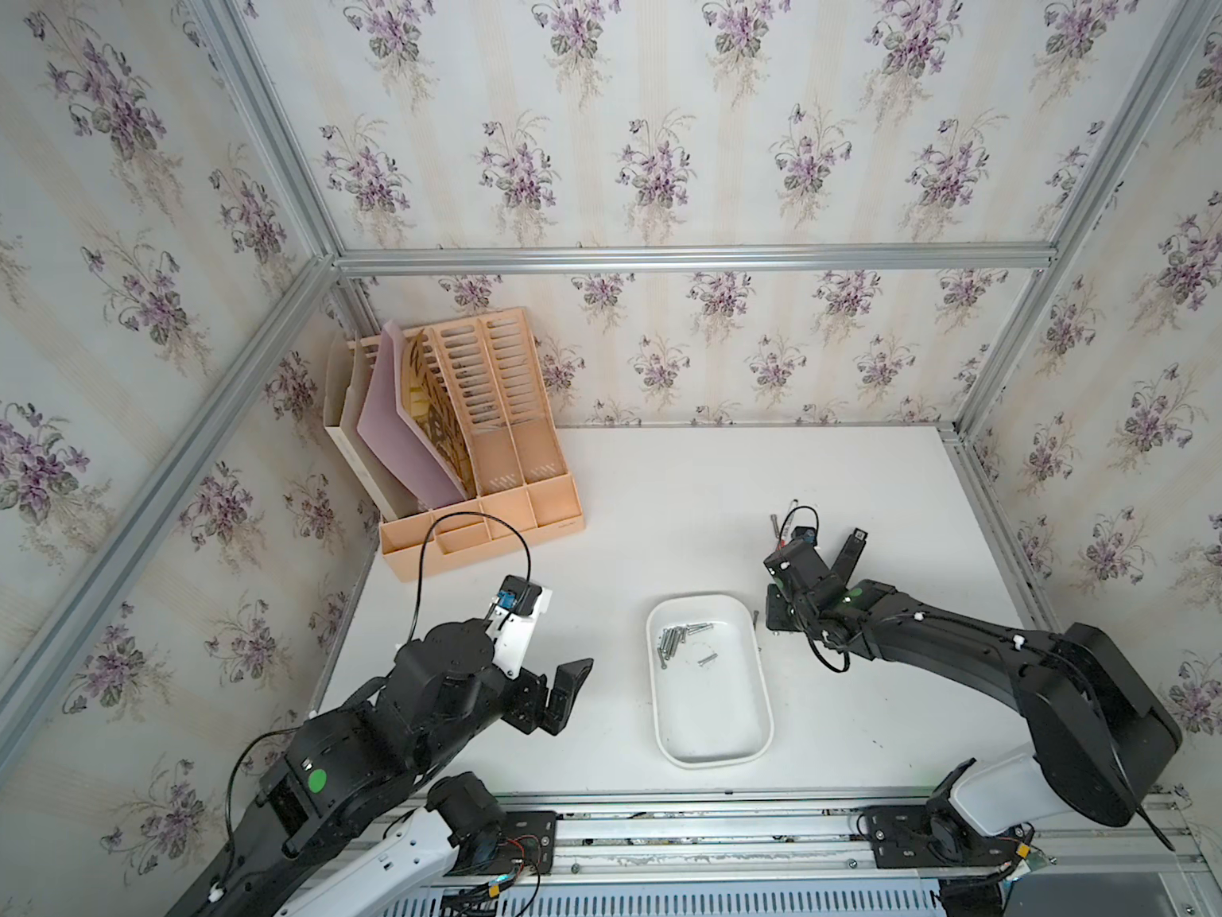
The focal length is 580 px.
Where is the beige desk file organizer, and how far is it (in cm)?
(480, 384), 111.2 cm
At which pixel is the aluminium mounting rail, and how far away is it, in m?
(659, 843), 0.758 m
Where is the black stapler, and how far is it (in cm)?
(847, 560), 99.7 cm
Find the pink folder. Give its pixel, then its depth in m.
(378, 417), 0.839 m
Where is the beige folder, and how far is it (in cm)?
(350, 364), 88.6 cm
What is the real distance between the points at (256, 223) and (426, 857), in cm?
83.8
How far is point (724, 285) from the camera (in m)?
1.044
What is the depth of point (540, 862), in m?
0.727
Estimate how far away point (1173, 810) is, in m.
0.788
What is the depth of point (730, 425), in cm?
127.3
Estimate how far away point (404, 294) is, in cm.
105.1
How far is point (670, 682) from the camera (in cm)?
88.4
